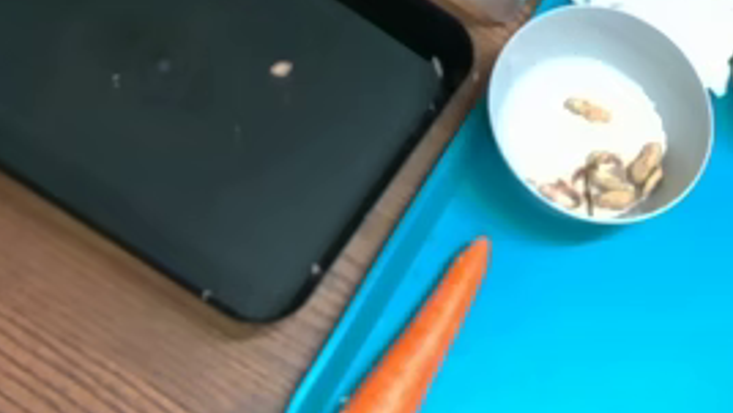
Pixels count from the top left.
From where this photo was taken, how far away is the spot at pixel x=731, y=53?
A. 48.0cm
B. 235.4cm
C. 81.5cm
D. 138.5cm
A
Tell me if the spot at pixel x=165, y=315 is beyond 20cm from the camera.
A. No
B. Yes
B
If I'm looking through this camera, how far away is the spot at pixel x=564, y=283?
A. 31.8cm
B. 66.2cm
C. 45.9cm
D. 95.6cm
C
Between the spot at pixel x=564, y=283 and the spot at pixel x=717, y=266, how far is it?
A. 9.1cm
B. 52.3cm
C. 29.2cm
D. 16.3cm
A
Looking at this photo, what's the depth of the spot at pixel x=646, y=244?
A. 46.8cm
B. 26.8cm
A
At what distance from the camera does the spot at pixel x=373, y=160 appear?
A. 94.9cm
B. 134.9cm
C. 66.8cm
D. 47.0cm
D
